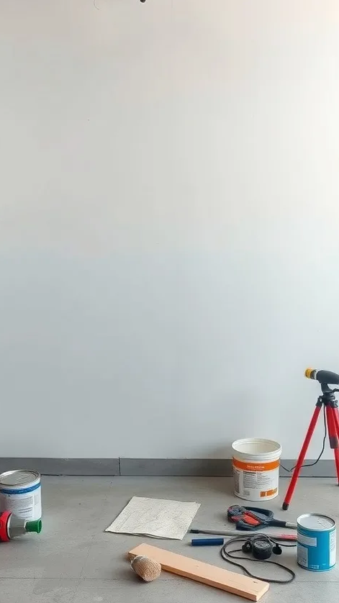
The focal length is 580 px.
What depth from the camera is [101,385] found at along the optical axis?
3211 millimetres

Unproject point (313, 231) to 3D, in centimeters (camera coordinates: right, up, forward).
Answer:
(77, 38, 313)

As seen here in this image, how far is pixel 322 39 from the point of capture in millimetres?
3070

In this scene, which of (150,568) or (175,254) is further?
(175,254)

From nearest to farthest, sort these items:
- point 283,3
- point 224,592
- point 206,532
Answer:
point 224,592 → point 206,532 → point 283,3

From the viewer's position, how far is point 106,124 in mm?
3140

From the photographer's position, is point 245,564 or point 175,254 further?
point 175,254

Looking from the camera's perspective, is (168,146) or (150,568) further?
(168,146)

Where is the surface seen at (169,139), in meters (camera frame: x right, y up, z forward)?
(0.00, 0.87, 3.13)

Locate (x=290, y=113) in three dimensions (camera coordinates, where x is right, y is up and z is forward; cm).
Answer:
(64, 99, 310)

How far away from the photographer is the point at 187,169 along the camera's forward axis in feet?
10.3

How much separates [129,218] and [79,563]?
175 centimetres

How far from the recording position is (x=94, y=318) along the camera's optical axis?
3.20 meters

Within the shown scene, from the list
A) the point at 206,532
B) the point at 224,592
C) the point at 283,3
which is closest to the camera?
the point at 224,592

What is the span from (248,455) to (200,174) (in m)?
1.49

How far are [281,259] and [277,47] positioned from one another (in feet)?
3.61

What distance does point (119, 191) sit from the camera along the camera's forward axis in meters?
3.16

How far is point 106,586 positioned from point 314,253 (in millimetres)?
1962

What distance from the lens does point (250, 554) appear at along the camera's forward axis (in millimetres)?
2256

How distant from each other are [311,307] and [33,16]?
2.15 m

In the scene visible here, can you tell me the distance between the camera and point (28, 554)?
2284mm

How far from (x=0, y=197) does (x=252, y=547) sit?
2191 mm

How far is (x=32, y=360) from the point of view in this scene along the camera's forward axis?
127 inches
